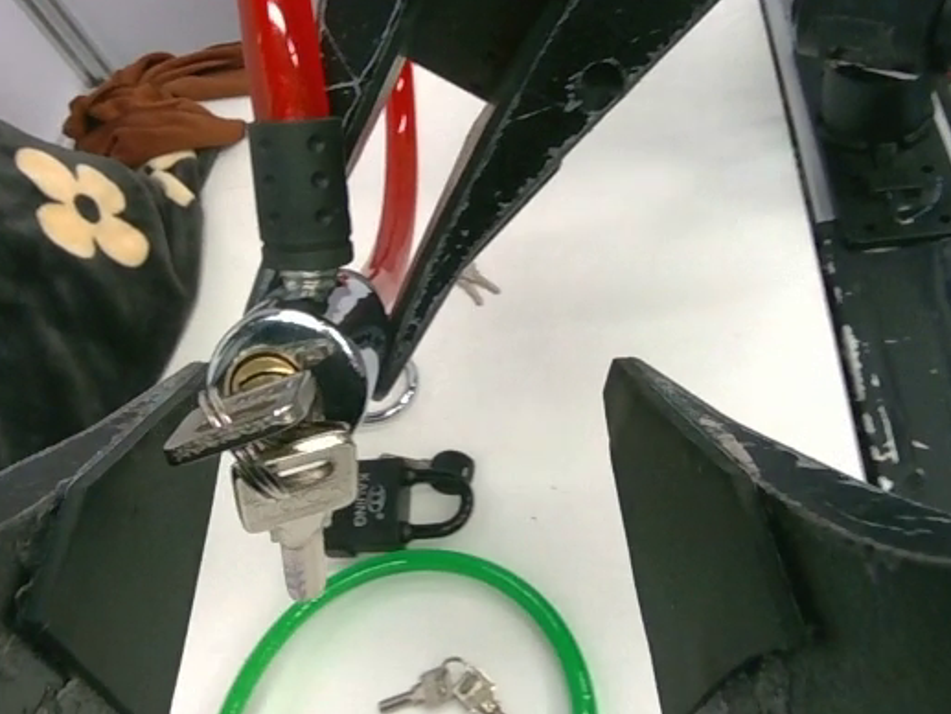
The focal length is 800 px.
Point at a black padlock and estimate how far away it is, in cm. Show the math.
Location: (366, 530)
Opposite edges: (392, 457), (404, 545)
Span in pixels = √((404 - 392)² + (545 - 457)²) = 89 px
Actual span ≈ 5.0 cm
Depth = focal length × actual span / span in pixels = 800 × 5.0 / 89 = 44.9 cm
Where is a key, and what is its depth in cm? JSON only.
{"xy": [438, 678], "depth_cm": 41.1}
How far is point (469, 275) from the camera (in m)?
0.561
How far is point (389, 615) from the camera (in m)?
0.442
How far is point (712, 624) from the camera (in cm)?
9.5
